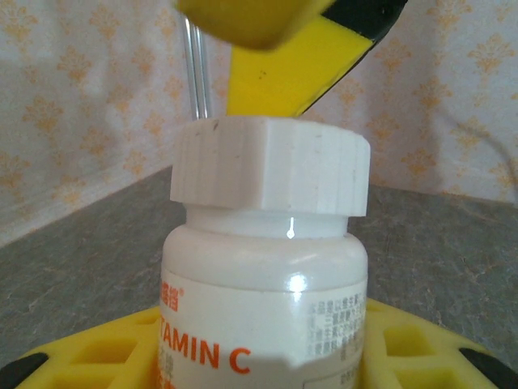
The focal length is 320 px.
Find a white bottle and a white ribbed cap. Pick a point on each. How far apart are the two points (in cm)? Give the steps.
White bottle: pixel (265, 267), depth ≈ 5.0 cm
White ribbed cap: pixel (245, 162), depth ≈ 5.1 cm
Difference across the image ≈ 1.7 cm
Depth difference = 5.1 − 5.0 = 0.1 cm
Straight-line distance = √(difference across the image² + depth difference²) = √(1.7² + 0.1²) = 1.7 cm
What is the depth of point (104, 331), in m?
0.070
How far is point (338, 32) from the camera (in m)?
0.120
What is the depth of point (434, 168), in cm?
58.5
